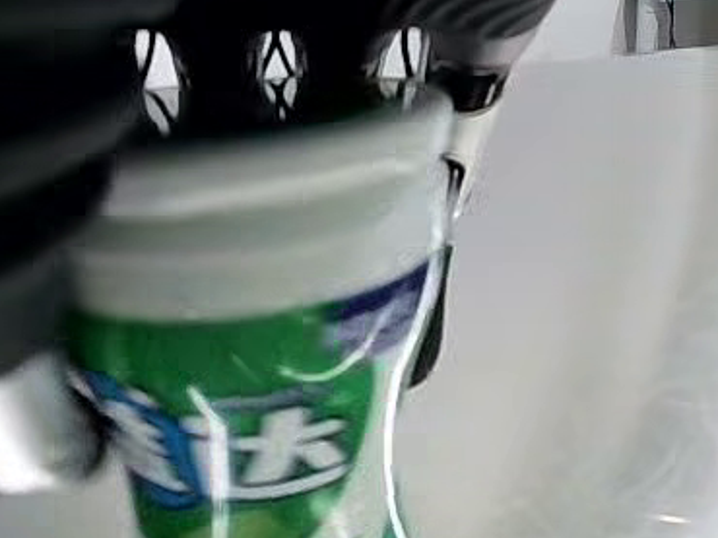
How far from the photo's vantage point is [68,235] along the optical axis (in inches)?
2.41

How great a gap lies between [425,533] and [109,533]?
97 millimetres

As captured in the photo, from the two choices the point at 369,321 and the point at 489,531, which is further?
the point at 489,531

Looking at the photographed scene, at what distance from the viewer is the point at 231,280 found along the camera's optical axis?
7.5 cm

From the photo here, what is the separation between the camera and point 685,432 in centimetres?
18.9

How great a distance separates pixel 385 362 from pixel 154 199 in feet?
0.132

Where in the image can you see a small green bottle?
(262, 447)

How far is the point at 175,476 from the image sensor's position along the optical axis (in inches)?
3.46

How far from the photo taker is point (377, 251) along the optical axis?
0.269 ft

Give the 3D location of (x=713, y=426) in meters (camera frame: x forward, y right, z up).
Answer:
(0.190, 0.101, -0.046)

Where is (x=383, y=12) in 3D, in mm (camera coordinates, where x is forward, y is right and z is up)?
(80, 3, 31)

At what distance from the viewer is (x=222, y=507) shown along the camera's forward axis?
0.091m

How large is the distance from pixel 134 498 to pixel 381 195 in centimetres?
6.4

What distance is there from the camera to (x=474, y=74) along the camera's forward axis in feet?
0.311

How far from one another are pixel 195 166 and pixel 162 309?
1.8 centimetres

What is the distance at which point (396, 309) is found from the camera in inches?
3.39

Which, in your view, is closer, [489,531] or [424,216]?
[424,216]
